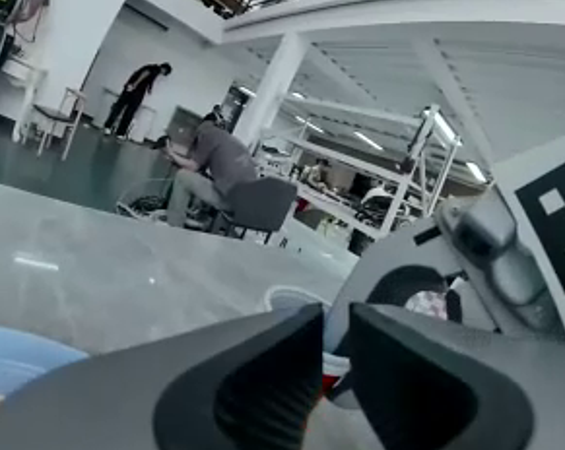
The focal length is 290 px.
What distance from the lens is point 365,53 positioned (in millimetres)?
3178

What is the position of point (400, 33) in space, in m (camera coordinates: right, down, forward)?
(0.978, -1.614, 2.000)

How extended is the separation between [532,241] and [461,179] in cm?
567.0

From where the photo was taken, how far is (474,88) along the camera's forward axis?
2.588 meters

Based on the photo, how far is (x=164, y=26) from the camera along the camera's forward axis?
14.145 ft

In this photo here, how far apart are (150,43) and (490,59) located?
518.1 cm

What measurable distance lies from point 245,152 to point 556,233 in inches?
88.00

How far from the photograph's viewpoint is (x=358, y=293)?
174 mm

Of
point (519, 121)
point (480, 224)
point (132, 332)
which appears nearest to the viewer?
point (480, 224)

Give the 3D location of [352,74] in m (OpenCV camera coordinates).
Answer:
(1.047, -2.329, 4.046)

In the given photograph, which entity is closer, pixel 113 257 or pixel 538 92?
pixel 113 257

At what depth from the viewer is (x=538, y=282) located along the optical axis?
0.353 feet

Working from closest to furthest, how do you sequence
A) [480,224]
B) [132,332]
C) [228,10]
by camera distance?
[480,224]
[132,332]
[228,10]

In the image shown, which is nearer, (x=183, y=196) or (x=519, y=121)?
(x=183, y=196)

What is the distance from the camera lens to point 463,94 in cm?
276.5

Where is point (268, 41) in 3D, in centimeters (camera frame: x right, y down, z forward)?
(-26.5, -252.5, 358.7)

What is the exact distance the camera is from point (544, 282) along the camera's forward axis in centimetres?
10.6

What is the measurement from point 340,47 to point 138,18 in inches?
141.37

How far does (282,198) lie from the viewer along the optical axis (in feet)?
6.626

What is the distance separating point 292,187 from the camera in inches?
79.09

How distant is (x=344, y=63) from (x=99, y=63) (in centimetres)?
411.8

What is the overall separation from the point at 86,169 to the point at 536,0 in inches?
161.15

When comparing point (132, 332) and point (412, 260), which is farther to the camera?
point (132, 332)
